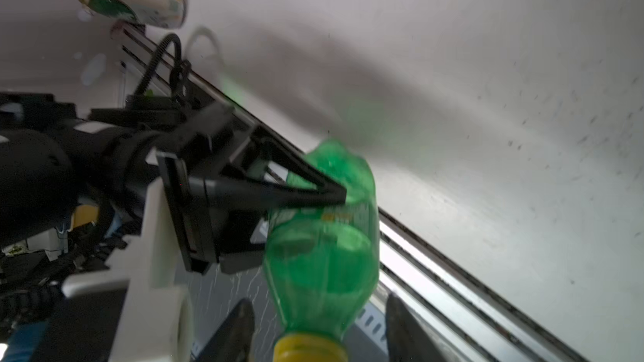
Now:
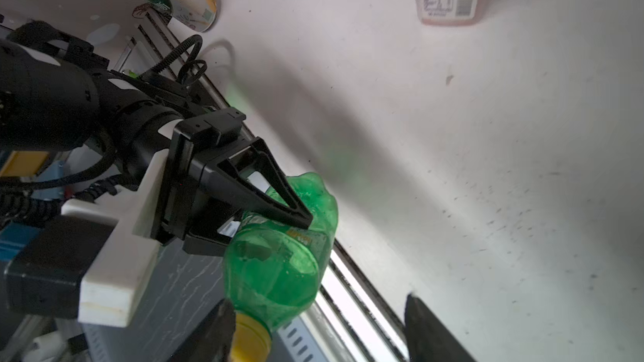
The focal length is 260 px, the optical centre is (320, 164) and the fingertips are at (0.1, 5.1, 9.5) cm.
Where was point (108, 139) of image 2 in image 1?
[96, 193]
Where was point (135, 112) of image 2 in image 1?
[115, 151]
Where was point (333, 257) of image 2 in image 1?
[383, 228]
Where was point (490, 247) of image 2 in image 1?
[587, 172]
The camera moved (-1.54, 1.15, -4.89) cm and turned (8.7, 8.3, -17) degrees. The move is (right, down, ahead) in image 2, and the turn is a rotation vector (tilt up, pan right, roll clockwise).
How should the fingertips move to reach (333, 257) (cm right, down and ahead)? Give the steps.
In image 1: (383, 228)
Lens distortion: small, but non-square pixels can throw off triangulation
Estimated depth ~ 32.3 cm
Right of the camera ~ 1.6 cm
Down from the camera ~ 10.8 cm
Offset = (right, down, depth) - fingertips = (1.6, 10.8, 32.3) - (0.1, 5.1, 9.5) = (1.5, 5.7, 22.8) cm
Between the fingers? no
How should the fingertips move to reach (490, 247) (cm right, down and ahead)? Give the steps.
In image 1: (587, 172)
Lens distortion: small, but non-square pixels can throw off triangulation
Estimated depth ~ 25.8 cm
Right of the camera ~ 16.9 cm
Down from the camera ~ 7.8 cm
Offset = (right, down, depth) - fingertips = (16.9, 7.8, 25.8) - (0.1, 5.1, 9.5) = (16.8, 2.7, 16.3) cm
Between the fingers? no
